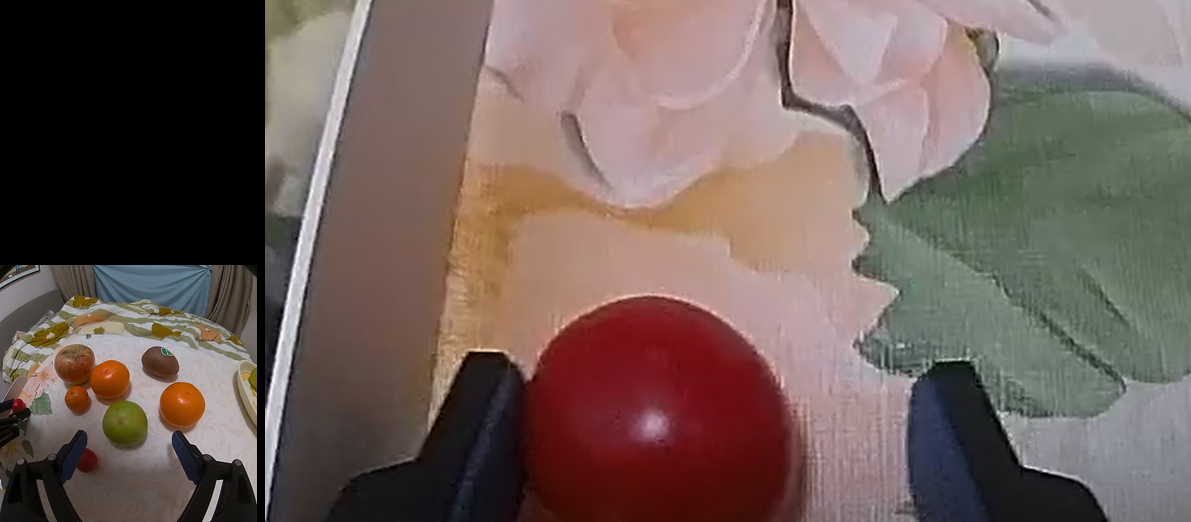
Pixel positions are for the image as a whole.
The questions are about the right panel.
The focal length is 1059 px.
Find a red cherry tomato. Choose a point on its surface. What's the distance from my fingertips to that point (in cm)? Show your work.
Where the fingertips would meet: pixel (718, 394), depth ≈ 13.1 cm
Red cherry tomato: pixel (659, 452), depth ≈ 10.5 cm
Forward = object depth - fingertip depth = 10.5 - 13.1 = -2.6 cm
Right of the fingertips ≈ -0.6 cm
Down from the fingertips ≈ 0.0 cm
Straight-line distance = √(forward² + right² + down²) = √((-2.6)² + (-0.6)² + 0.0²) = 2.7 cm
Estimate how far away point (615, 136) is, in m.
0.149
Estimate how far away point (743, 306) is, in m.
0.136
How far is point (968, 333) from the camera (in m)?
0.129
